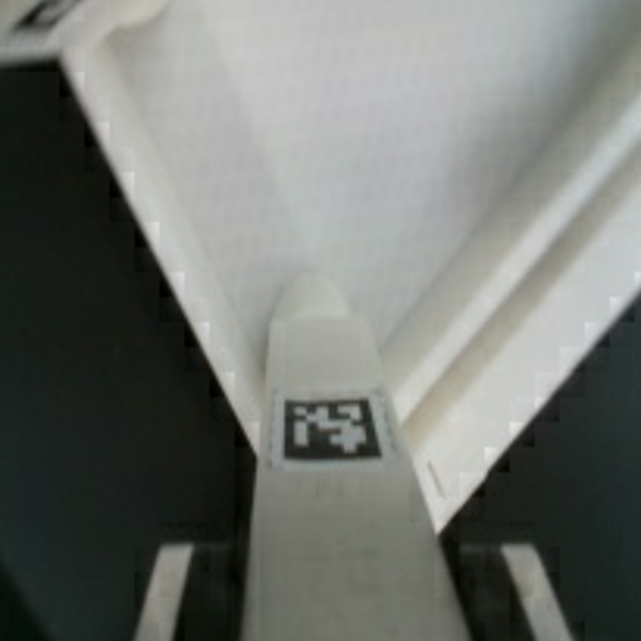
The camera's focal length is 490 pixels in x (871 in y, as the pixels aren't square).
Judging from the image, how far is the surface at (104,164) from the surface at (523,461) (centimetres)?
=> It's about 18.3 centimetres.
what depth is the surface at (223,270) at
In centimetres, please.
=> Roughly 18.7 centimetres from the viewpoint.
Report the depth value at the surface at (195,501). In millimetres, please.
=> The depth is 205 millimetres.
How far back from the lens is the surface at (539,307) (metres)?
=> It's 0.173 metres away.
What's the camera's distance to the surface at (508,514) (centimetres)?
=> About 22.1 centimetres.
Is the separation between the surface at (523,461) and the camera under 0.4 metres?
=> yes
